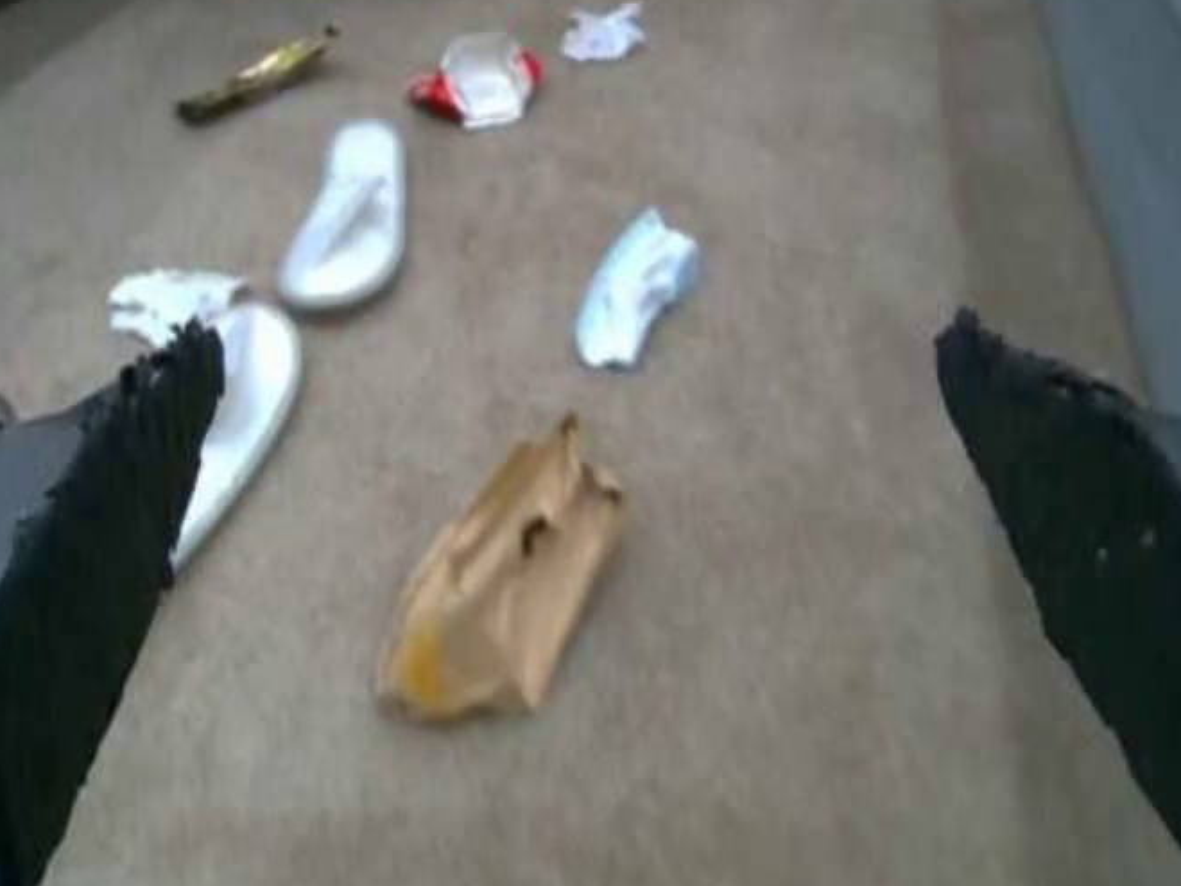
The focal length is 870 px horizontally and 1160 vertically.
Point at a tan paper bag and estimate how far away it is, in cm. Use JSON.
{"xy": [504, 573], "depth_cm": 51.9}
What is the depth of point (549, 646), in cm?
52.2
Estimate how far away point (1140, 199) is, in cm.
71.7
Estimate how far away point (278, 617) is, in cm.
56.0
